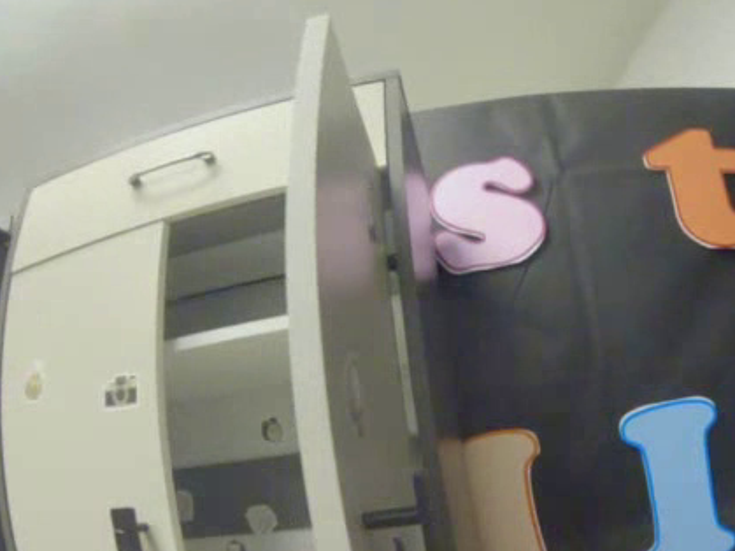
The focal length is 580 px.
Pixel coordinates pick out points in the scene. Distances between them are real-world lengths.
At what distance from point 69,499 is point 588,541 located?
0.722 meters

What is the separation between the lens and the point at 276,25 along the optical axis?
6.779 feet

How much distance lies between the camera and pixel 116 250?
0.630 meters

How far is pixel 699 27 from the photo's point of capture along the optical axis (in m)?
1.607

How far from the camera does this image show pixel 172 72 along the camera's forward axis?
2.136 meters

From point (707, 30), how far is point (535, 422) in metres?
1.698

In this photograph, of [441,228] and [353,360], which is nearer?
[353,360]

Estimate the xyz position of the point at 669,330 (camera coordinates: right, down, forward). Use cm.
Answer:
(46.3, 8.4, 77.9)

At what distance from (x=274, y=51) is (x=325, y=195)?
7.016 ft

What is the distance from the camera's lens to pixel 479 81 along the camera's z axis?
2.510 m

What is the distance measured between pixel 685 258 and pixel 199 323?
0.776 m

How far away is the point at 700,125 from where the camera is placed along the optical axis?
35.77 inches

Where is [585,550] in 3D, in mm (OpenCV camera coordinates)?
(311, 461, 697)

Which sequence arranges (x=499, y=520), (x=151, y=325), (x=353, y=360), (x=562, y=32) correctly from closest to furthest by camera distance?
1. (x=353, y=360)
2. (x=151, y=325)
3. (x=499, y=520)
4. (x=562, y=32)

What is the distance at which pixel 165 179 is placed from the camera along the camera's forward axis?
66.1 cm

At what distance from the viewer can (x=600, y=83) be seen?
2.545 m

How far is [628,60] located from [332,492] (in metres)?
2.710

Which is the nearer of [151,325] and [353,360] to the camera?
[353,360]

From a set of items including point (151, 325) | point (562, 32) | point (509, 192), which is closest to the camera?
point (151, 325)

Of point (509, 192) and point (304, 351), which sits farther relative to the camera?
point (509, 192)

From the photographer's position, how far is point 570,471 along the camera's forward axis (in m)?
0.744

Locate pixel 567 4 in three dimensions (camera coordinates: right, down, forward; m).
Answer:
(0.692, -1.352, 2.043)

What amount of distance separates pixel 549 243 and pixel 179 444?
0.708 metres
